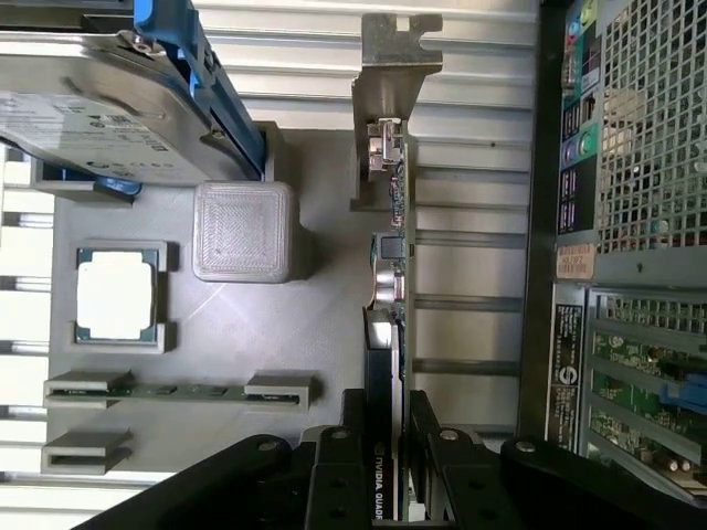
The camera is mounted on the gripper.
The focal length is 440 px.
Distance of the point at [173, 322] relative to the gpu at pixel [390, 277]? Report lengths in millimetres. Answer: approx 155mm
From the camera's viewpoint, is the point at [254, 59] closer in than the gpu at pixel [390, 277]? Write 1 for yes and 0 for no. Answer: 0
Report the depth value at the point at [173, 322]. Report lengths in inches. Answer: Around 10.0in.
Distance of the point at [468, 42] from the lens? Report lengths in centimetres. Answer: 26.2cm from the camera.
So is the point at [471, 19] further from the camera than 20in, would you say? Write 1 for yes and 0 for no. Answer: 0
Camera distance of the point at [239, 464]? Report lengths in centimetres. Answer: 9.7cm from the camera.
